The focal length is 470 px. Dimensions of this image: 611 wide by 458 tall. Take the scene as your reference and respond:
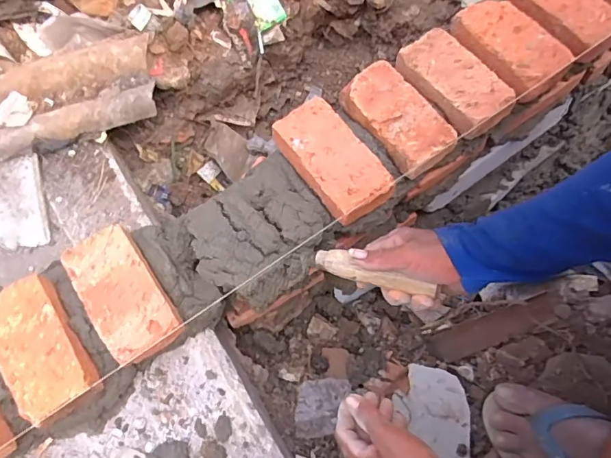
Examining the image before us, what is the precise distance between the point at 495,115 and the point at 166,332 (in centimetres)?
48.9

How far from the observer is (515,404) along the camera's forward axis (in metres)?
0.578

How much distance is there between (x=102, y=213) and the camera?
66.3 cm

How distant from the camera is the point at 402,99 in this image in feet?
2.033

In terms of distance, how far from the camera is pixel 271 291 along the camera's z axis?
56.1 cm

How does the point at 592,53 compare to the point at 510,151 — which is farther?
the point at 510,151

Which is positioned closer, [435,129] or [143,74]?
[435,129]

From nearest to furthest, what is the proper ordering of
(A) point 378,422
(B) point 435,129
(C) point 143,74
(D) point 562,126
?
(A) point 378,422
(B) point 435,129
(C) point 143,74
(D) point 562,126

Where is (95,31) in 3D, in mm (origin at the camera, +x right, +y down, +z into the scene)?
(-320, -302, 715)

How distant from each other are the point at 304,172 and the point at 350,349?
0.974ft

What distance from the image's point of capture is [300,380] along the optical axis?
0.689m

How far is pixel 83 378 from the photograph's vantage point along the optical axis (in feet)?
1.668

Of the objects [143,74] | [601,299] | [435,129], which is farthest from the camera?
[143,74]

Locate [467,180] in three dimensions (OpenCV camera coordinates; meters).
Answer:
(0.268, -0.080, 0.776)

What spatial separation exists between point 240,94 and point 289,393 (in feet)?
1.705

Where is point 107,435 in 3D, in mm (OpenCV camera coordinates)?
(-236, 246, 558)

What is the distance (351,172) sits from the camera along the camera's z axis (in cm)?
57.9

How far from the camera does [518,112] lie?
2.248 feet

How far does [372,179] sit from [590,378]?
38.1 cm

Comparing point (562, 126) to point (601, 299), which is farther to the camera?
point (562, 126)

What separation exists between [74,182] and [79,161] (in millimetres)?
32

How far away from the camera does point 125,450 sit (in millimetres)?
550

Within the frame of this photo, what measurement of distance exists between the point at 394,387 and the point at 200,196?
0.463 metres
